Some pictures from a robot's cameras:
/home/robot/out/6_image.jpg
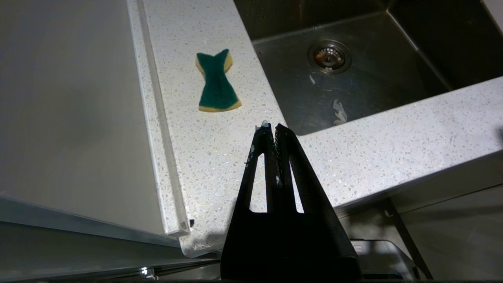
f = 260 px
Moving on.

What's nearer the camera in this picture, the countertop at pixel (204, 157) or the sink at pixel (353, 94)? the countertop
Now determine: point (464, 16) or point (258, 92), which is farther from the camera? point (464, 16)
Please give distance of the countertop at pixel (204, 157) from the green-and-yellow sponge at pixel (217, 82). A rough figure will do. 115 millimetres
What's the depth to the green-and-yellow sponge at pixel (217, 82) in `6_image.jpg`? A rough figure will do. 370 millimetres
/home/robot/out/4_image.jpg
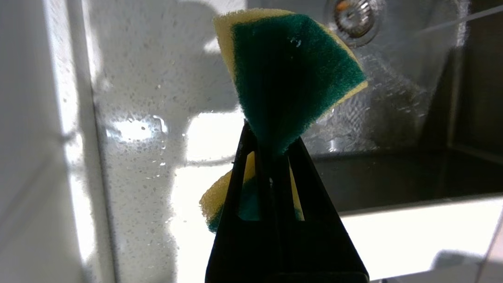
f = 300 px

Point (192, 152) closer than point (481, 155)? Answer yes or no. yes
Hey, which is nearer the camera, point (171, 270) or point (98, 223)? point (98, 223)
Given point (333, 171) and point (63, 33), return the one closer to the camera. point (63, 33)
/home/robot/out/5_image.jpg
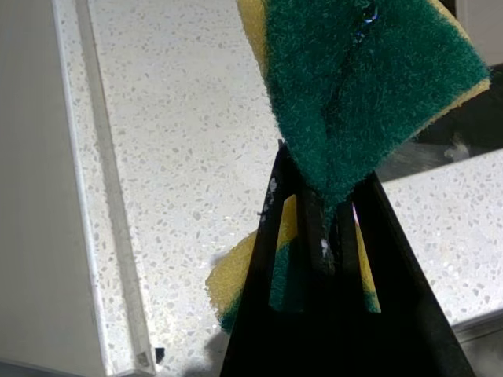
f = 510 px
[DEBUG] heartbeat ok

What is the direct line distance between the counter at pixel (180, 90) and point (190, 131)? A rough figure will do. 35 millimetres
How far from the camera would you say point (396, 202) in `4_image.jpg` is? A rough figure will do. 407 millimetres
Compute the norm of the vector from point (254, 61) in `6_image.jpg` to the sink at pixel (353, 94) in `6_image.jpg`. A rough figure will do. 315 millimetres
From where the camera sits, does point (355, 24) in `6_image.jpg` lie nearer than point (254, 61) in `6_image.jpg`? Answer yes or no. no
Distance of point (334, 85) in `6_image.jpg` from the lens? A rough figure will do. 610 millimetres
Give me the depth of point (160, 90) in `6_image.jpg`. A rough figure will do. 366 millimetres
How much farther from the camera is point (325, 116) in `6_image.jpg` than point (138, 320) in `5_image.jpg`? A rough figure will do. 279 millimetres
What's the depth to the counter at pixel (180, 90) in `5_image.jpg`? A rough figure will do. 373 millimetres
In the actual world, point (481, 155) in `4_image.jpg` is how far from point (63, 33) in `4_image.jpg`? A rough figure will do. 648 millimetres
